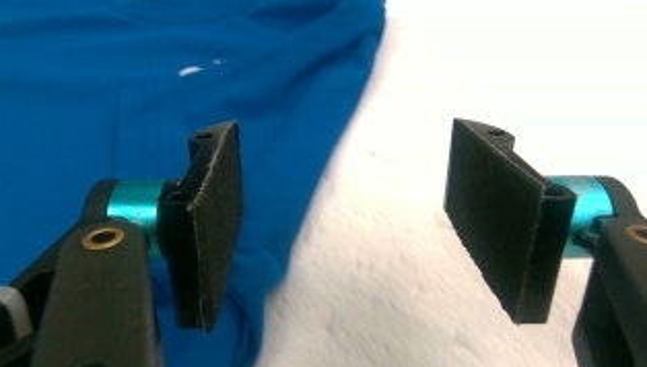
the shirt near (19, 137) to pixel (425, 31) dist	20.1 cm
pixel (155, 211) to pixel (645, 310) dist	7.6 cm
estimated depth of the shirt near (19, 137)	20.2 cm
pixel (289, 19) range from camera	22.5 cm
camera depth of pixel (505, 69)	19.9 cm
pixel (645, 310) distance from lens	6.0 cm
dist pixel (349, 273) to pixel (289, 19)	13.8 cm
